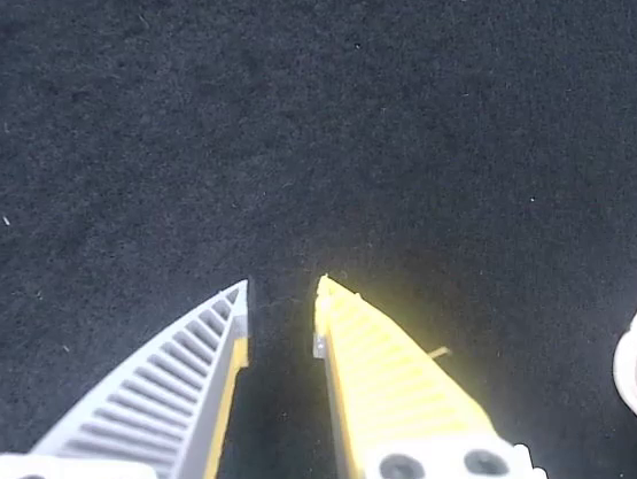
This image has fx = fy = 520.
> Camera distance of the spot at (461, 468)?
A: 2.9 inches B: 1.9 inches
A
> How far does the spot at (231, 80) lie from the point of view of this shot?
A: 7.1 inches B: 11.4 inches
A
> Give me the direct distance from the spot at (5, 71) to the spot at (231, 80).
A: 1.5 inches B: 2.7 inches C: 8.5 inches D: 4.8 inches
B
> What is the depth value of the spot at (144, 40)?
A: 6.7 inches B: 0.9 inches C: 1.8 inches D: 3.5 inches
A
